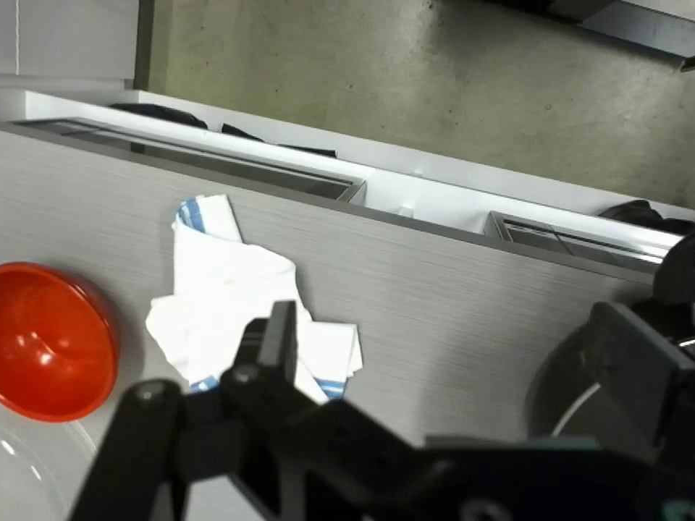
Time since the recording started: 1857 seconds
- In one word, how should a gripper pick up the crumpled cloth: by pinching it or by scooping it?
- Pinching
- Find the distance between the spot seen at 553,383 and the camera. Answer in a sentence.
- Along the camera's viewing axis, the spot seen at 553,383 is 41.3cm out.
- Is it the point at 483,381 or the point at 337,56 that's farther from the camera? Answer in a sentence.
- As for the point at 483,381 and the point at 337,56, the farther away is the point at 337,56.
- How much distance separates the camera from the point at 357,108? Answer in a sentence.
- In camera coordinates, the point at 357,108 has a depth of 134.5cm.
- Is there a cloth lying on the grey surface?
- Yes, there is.
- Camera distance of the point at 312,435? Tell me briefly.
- The point at 312,435 is at a depth of 9.0cm.
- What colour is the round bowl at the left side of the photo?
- Red-orange
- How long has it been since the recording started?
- 1857 seconds
